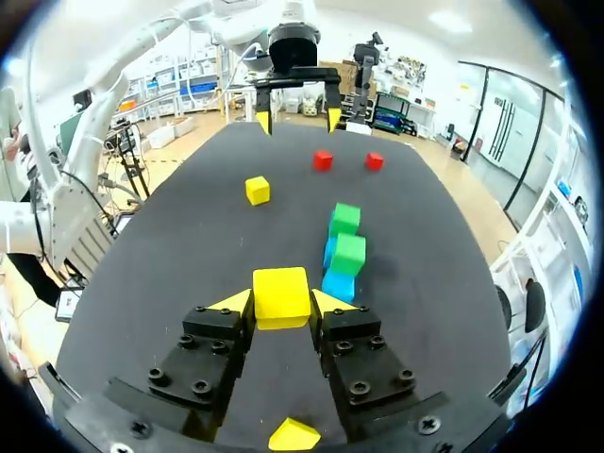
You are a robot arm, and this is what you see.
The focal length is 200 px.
Question: What's the range from the camera to pixel (380, 202), in mm?
Answer: About 343 mm.

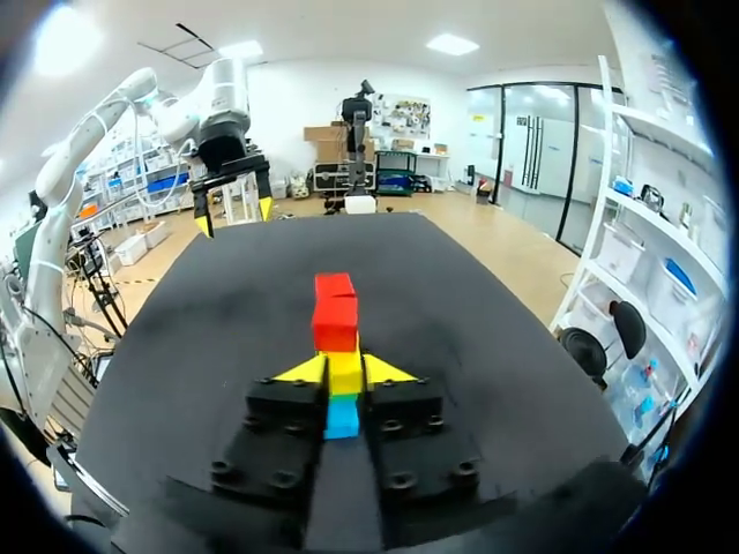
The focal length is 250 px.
Question: What's the range from the camera to pixel (259, 102), in mm?
Answer: About 3214 mm.

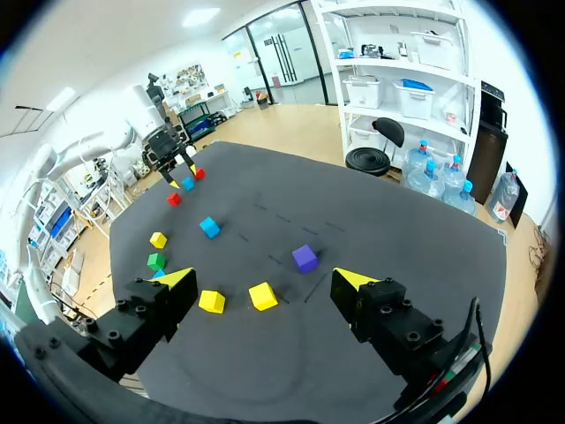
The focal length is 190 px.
Question: What's the range from the camera to pixel (229, 133), in mm?
Answer: About 3383 mm.

